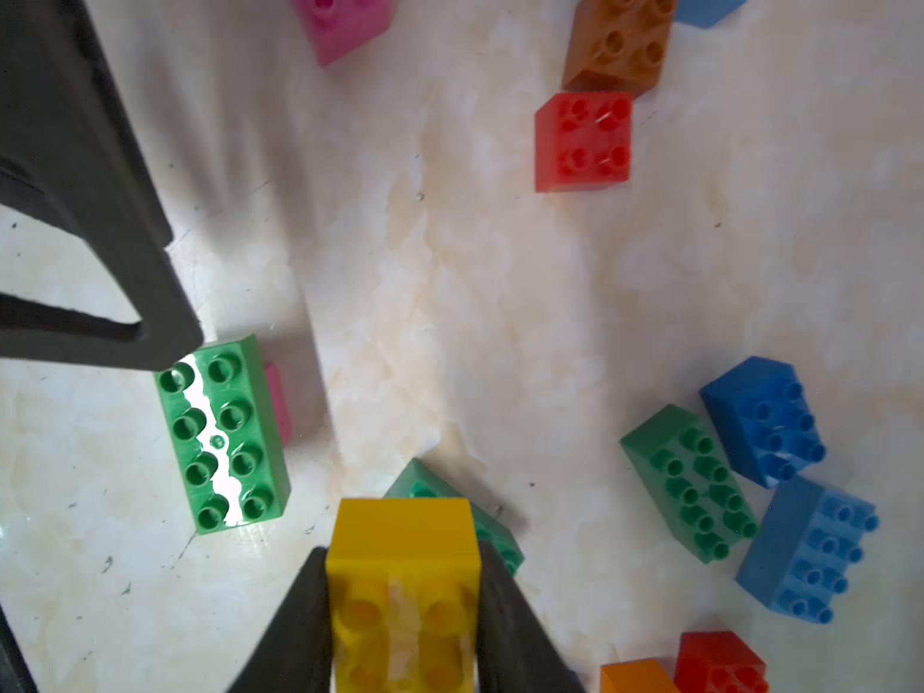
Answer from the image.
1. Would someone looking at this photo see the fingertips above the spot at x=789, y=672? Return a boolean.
true
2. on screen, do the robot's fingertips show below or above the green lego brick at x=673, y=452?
below
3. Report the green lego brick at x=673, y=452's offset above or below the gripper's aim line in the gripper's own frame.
down: 3.5 cm
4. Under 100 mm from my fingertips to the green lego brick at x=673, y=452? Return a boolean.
false
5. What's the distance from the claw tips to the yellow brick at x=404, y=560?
around 1.5 cm
